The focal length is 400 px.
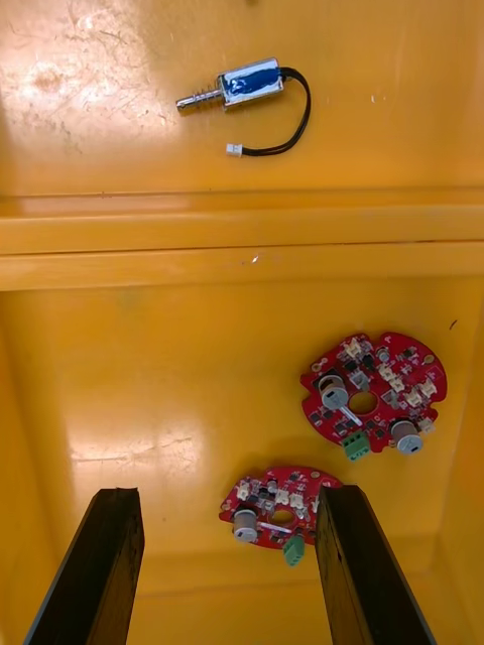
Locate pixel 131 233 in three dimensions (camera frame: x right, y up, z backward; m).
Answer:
(-0.041, 0.032, -0.161)

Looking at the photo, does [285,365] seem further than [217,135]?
Yes

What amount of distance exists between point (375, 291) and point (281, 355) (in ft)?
0.229

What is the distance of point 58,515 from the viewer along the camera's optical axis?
0.284 m

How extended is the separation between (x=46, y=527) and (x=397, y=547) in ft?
0.891

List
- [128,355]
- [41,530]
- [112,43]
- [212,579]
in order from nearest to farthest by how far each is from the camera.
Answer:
[112,43], [128,355], [41,530], [212,579]

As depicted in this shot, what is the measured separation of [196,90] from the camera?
0.203m

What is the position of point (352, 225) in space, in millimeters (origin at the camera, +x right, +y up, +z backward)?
(50, 37, -165)

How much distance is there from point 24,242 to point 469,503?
0.322 m

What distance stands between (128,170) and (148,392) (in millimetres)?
135

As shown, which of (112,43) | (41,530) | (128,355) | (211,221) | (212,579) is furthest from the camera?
(212,579)

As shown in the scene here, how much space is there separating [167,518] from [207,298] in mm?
172

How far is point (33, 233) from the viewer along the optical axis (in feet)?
0.523

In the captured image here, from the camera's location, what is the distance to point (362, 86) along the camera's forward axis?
0.680 feet

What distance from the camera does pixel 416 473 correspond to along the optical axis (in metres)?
0.291

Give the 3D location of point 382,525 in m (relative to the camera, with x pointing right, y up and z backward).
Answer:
(0.118, -0.167, -0.307)

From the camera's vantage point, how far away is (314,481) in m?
0.269

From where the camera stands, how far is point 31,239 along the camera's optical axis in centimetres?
16.0

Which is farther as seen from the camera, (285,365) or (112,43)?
(285,365)

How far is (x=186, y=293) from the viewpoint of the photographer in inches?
9.32

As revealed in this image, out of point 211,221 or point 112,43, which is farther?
point 112,43

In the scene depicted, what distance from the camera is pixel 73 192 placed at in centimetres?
21.6

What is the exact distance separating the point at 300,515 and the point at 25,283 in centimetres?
23.7
